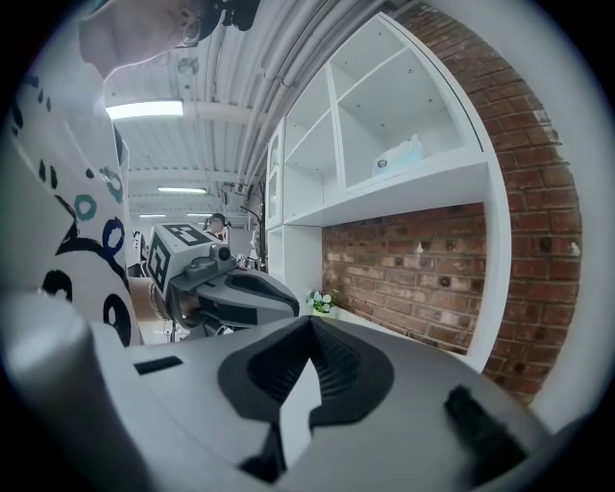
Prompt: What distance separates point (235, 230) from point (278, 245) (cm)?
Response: The distance is about 224.6 cm.

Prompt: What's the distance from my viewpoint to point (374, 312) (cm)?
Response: About 60.2 cm.

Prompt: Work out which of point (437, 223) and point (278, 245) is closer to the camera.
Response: Point (437, 223) is the nearer one.

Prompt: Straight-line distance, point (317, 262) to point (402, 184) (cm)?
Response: Approximately 62.7 cm.

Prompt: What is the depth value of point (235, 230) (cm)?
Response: I'd say 277.7 cm.

